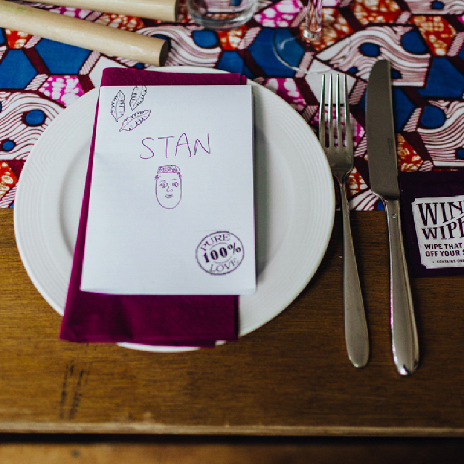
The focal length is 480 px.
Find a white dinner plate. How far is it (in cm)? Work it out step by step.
Location: (276, 206)
Edge pixels: (17, 203), (332, 209)
Apparent size = √((332 - 17)² + (209 - 203)²) = 315 px
Physical size ≈ 22.1 cm
Depth = focal length · physical size / apparent size = 480 · 22.1 / 315 = 33.7 cm
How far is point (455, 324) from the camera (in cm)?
33.2
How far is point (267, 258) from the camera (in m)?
0.323
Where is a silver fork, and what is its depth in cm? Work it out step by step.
Location: (341, 173)
Edge pixels: (330, 74), (360, 366)
Apparent size = √((360 - 330)² + (366 - 74)²) = 294 px
Physical size ≈ 21.0 cm
Depth = focal length · physical size / apparent size = 480 · 21.0 / 294 = 34.3 cm
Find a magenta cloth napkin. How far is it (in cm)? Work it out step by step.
Location: (147, 308)
Edge pixels: (142, 341), (153, 72)
Apparent size = √((153 - 142)² + (341 - 72)²) = 269 px
Physical size ≈ 17.3 cm
Depth = focal length · physical size / apparent size = 480 · 17.3 / 269 = 30.9 cm
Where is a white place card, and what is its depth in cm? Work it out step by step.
Location: (172, 194)
Edge pixels: (162, 293), (182, 87)
Apparent size = √((182 - 162)² + (293 - 87)²) = 207 px
Physical size ≈ 14.4 cm
Depth = focal length · physical size / apparent size = 480 · 14.4 / 207 = 33.4 cm
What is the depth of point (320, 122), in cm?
38.3
